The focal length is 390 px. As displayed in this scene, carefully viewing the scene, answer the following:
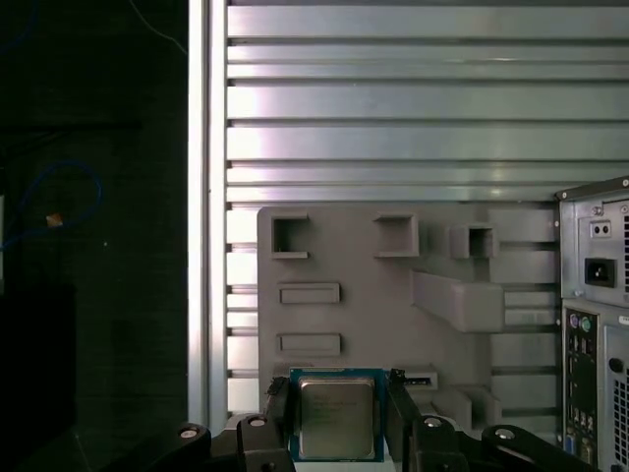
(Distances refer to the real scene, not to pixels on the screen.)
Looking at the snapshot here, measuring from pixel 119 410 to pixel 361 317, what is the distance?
1170mm

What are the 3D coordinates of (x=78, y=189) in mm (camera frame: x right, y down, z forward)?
(-751, -167, 1235)

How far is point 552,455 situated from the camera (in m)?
0.096

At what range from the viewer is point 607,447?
311 mm

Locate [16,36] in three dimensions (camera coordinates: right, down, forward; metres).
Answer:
(-0.957, -0.659, 1.244)

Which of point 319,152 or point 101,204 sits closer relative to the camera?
point 319,152

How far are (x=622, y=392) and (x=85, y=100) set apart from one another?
4.812ft

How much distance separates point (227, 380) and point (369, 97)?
0.305 meters

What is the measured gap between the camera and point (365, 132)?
377mm

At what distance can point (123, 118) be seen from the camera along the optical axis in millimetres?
1236

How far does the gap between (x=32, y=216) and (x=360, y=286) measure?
1.283 m

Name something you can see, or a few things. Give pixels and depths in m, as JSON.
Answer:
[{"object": "slatted metal table", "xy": [393, 98], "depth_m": 0.377}, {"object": "computer case", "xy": [595, 315], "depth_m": 0.320}, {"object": "cpu", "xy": [336, 414], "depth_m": 0.152}, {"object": "grey fixture", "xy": [393, 296], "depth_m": 0.365}]

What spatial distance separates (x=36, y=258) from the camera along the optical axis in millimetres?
1227

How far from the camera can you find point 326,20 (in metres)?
0.378

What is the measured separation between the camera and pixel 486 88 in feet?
1.236

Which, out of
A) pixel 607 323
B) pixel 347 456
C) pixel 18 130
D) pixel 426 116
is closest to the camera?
pixel 347 456

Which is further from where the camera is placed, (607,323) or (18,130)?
(18,130)

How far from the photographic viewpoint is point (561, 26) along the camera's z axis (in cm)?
37.6
